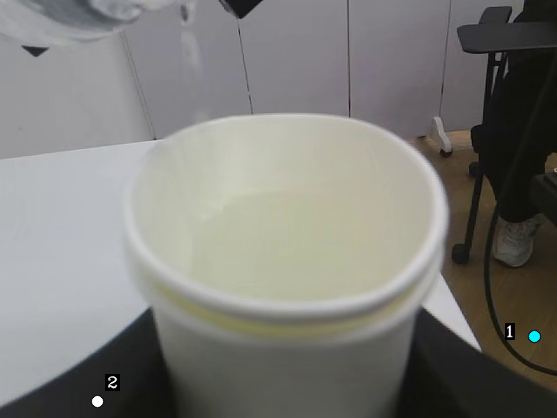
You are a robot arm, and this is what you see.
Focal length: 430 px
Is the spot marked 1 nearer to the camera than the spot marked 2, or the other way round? the spot marked 2
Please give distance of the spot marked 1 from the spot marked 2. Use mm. 1318 mm
